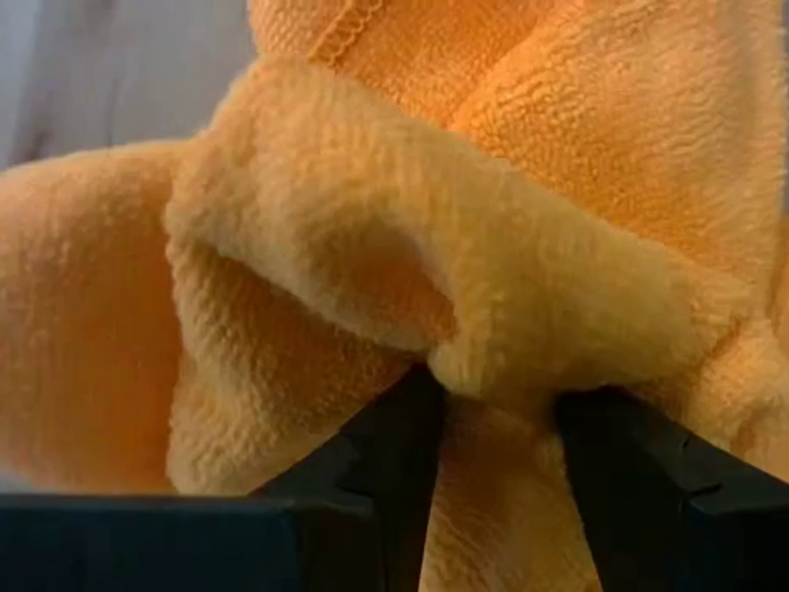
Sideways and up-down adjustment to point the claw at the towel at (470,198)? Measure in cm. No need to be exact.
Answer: left 1 and up 4
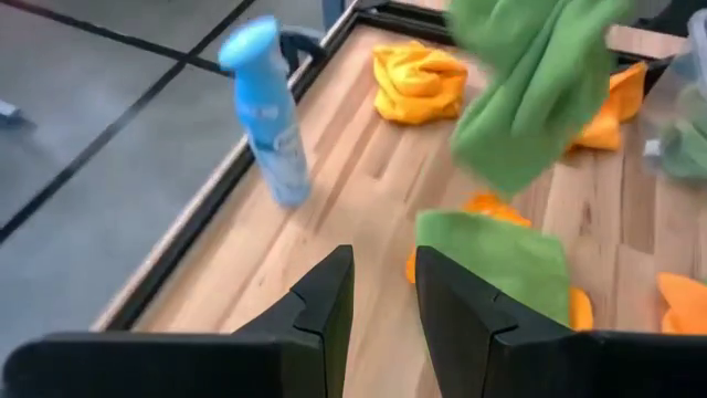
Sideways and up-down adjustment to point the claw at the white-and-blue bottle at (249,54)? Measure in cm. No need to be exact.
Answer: left 10 and up 7
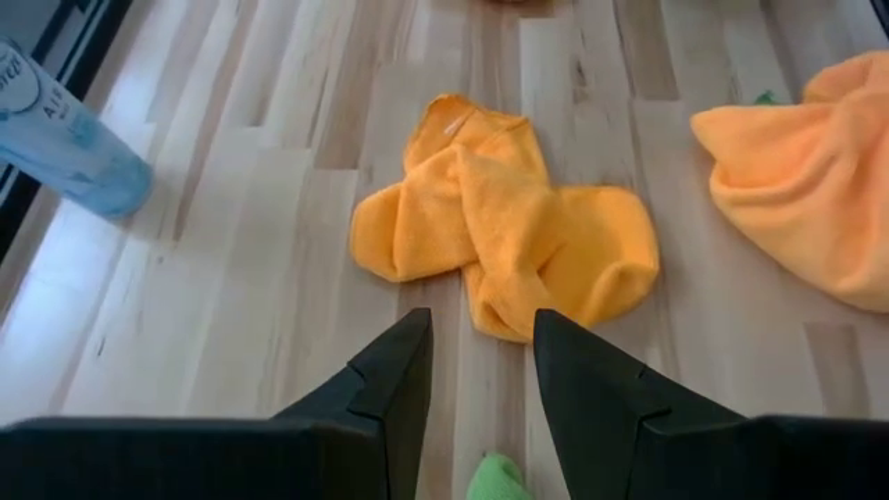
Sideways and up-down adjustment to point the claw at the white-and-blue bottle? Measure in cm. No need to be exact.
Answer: left 27 and up 2
